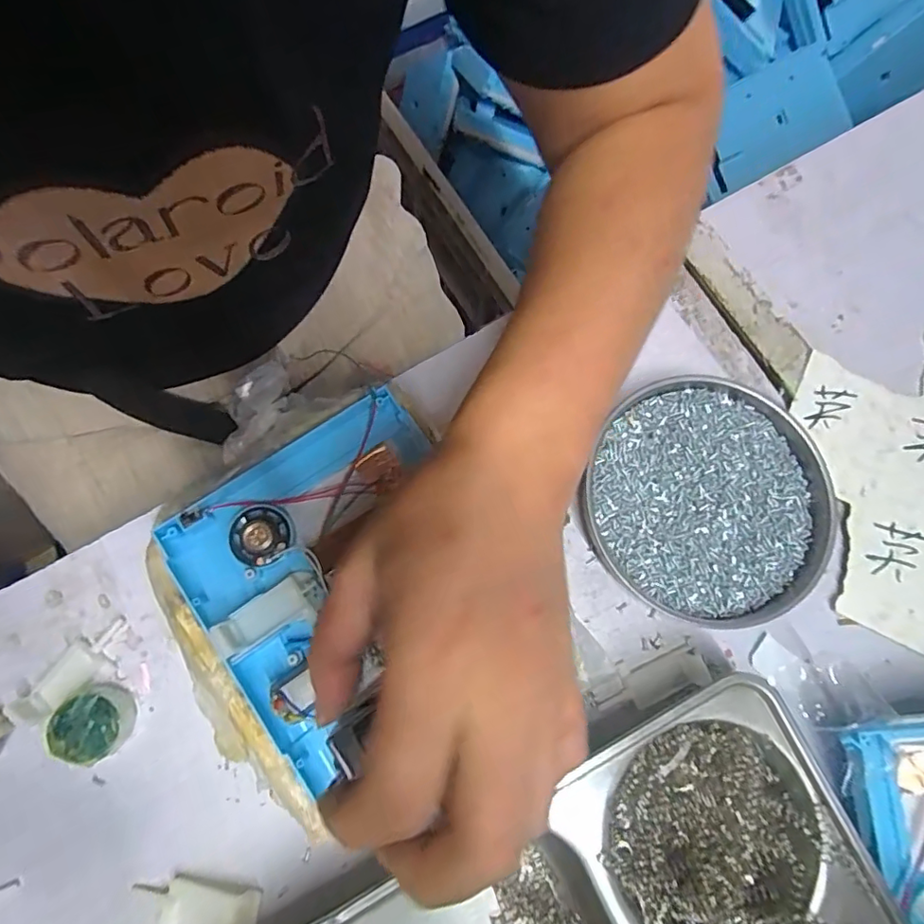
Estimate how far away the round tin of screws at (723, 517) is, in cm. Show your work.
Opposite edges: (577, 501), (835, 501)
Actual size ≈ 14.8 cm
Size in pixels = 835 - 577 = 258 px
Focal length ≈ 540 px
Distance from the camera = focal length · actual size / size in pixels = 540 · 14.8 / 258 = 31.0 cm
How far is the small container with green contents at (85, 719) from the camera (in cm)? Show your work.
Opposite edges: (46, 723), (135, 723)
Actual size ≈ 4.4 cm
Size in pixels = 135 - 46 = 89 px
Distance from the camera = focal length · actual size / size in pixels = 540 · 4.4 / 89 = 26.7 cm
